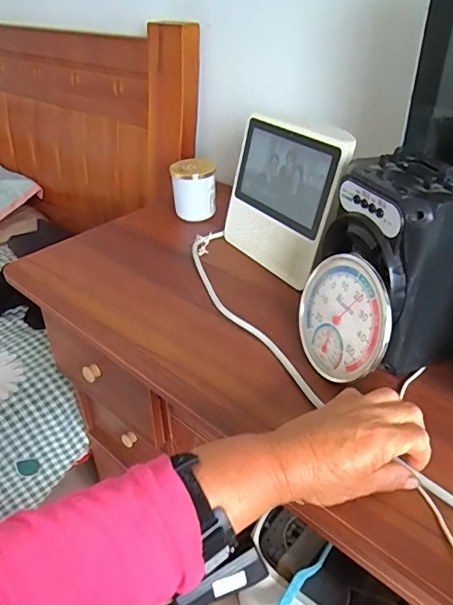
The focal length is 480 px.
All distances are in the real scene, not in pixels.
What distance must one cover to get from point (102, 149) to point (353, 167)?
77.3 cm

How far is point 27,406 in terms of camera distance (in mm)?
834

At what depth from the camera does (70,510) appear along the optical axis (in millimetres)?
299

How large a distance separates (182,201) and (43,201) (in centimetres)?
69.1

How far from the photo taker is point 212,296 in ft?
1.971

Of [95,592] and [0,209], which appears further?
[0,209]

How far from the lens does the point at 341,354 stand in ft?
1.529

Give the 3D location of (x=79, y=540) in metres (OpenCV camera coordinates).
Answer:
(-0.089, 0.143, 0.288)

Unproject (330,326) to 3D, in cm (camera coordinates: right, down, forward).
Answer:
(10.4, 2.4, 47.7)

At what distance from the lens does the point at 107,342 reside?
548mm

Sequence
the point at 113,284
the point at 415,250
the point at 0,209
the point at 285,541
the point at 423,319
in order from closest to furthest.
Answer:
1. the point at 415,250
2. the point at 423,319
3. the point at 113,284
4. the point at 285,541
5. the point at 0,209

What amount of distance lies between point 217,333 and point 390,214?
23.4 cm

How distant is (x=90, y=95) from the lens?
3.439 feet

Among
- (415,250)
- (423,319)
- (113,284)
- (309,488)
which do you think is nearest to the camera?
(309,488)

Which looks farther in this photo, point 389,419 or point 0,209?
point 0,209

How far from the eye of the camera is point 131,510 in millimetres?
304

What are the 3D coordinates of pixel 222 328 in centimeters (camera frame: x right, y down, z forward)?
(-0.5, 3.1, 55.8)

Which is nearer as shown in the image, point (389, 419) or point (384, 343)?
point (389, 419)

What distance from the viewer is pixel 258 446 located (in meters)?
0.363

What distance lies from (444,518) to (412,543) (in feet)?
0.110

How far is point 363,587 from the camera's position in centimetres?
84.4

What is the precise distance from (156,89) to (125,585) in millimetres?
805

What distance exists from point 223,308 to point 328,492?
0.891ft
